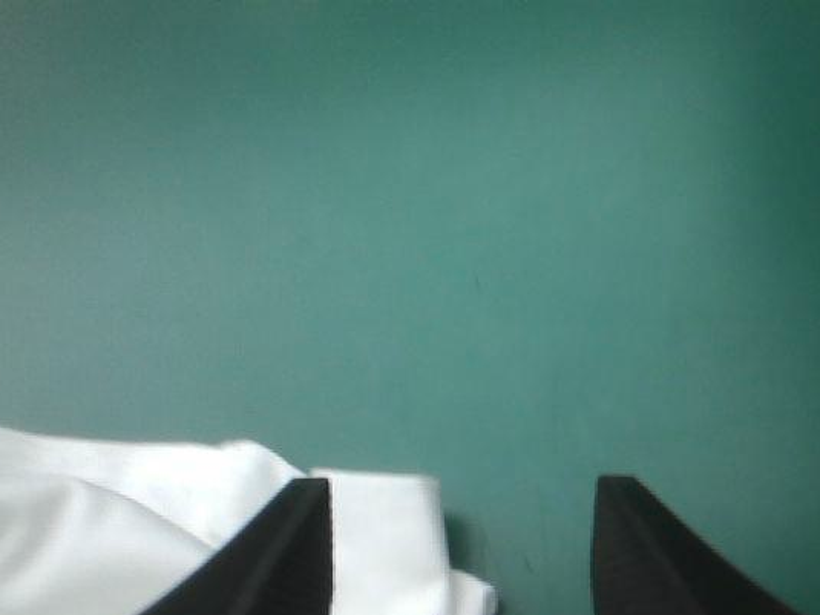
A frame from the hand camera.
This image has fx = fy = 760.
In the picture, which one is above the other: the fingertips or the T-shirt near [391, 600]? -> the fingertips
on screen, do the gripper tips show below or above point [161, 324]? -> below
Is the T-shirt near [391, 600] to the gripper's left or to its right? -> left
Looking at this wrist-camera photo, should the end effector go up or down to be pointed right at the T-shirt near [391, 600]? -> down
